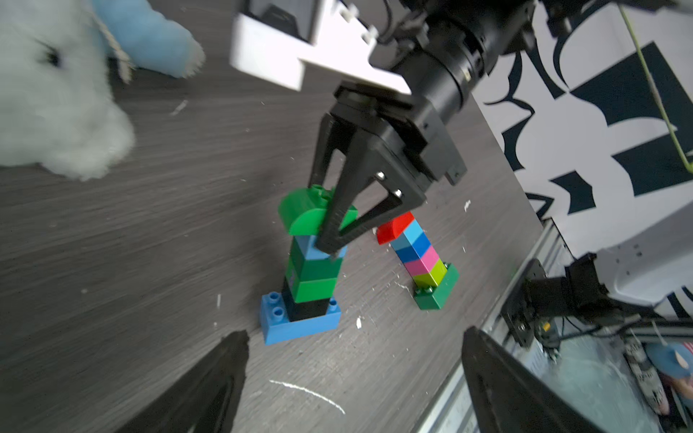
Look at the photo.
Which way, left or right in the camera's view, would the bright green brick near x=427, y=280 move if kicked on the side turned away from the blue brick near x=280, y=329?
Left.
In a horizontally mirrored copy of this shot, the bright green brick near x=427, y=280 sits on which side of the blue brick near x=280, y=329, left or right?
Left.
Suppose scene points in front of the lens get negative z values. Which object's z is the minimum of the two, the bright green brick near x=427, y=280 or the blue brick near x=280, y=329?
The bright green brick.
